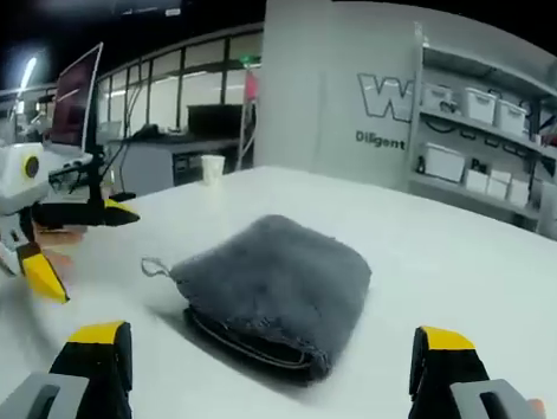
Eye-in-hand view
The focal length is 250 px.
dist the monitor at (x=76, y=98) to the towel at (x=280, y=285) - 57.8cm.
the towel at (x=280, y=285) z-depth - 22.6cm.
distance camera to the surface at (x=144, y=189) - 228.7cm.
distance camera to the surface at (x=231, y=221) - 50.0cm.
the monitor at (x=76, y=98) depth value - 38.1cm.
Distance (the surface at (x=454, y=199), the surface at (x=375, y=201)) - 205.6cm.
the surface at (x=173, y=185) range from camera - 212.4cm.
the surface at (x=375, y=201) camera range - 75.6cm.
